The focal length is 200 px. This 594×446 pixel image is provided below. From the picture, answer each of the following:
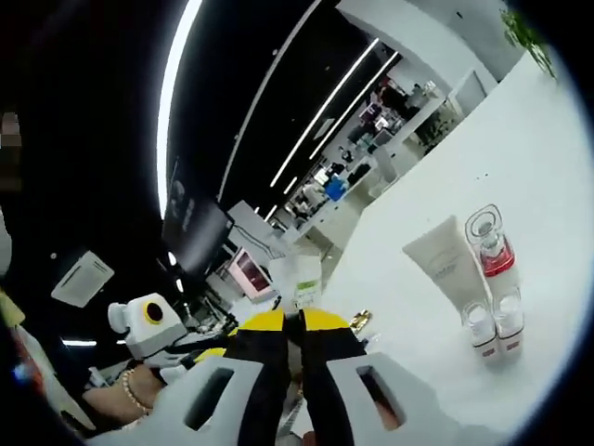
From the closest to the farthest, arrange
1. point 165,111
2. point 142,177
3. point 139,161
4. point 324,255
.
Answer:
point 165,111 → point 139,161 → point 142,177 → point 324,255

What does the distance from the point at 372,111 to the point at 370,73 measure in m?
1.123

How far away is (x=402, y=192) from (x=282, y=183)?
488.5cm

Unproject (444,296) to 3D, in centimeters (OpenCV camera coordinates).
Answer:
(26.4, 13.0, 25.4)

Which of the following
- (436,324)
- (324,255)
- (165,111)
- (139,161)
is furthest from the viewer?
(324,255)

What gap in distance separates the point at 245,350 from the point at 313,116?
496.3cm

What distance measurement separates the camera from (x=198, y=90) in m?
1.742

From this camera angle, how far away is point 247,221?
183.35 inches

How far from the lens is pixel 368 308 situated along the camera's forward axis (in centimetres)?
43.8

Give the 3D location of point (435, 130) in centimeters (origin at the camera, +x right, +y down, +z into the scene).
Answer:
(226.9, -149.1, 228.4)

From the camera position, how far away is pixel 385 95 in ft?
9.974

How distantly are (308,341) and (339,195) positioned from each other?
2902 mm

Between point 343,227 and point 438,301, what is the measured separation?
2.690m

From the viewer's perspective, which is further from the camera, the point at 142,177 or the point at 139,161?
the point at 142,177

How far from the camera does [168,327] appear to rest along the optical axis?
0.167 metres

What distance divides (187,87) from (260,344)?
252.8cm

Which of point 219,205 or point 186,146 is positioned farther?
point 186,146

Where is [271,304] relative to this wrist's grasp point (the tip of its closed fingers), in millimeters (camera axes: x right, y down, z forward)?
(-104, 270, 613)

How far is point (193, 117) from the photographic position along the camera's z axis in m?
2.050

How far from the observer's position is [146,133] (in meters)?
1.560

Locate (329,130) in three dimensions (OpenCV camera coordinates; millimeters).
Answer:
(942, -2529, 4878)

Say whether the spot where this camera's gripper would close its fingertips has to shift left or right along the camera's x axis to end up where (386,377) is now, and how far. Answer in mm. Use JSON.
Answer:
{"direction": "right", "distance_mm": 19}

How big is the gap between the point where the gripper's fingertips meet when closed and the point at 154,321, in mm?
175

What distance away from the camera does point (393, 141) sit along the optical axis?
2466mm

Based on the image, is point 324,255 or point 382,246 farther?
point 324,255

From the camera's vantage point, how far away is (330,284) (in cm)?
77.3

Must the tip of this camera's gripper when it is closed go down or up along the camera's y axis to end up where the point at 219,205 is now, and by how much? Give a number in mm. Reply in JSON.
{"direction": "up", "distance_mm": 117}
